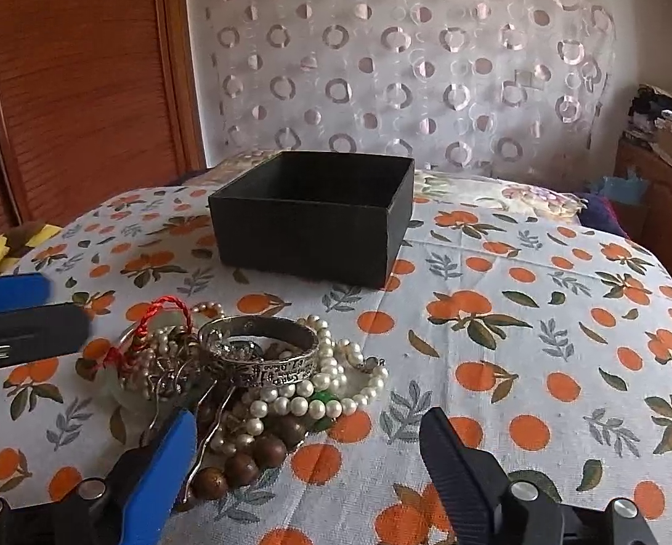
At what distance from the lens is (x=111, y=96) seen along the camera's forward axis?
921mm

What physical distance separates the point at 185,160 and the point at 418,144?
1250 millimetres

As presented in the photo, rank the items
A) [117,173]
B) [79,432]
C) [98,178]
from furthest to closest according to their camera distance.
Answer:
[117,173] > [98,178] > [79,432]

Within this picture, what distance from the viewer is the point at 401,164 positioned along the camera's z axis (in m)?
0.317

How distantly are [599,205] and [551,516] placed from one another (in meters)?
1.391

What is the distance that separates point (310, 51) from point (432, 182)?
3.943ft

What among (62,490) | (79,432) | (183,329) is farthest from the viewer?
(183,329)

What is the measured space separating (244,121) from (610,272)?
2.244m

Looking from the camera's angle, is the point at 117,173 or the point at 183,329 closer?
the point at 183,329

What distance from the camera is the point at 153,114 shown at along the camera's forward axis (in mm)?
1125

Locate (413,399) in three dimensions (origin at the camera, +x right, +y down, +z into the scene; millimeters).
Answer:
(38, 60, 171)

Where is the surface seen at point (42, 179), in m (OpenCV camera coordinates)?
(-0.734, -0.267, 0.736)

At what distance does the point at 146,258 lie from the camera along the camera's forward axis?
0.987ft

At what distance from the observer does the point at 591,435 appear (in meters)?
0.143

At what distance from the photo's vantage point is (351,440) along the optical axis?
0.498 ft

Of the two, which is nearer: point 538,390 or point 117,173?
point 538,390

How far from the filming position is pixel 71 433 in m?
0.147

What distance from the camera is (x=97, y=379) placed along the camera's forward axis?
7.12 inches

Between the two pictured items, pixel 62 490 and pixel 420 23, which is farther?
pixel 420 23

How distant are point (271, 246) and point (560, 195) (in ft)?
4.321

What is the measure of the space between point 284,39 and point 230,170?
110.9cm

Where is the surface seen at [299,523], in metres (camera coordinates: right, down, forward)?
(-0.012, 0.093, 0.119)

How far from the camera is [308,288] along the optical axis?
0.253m
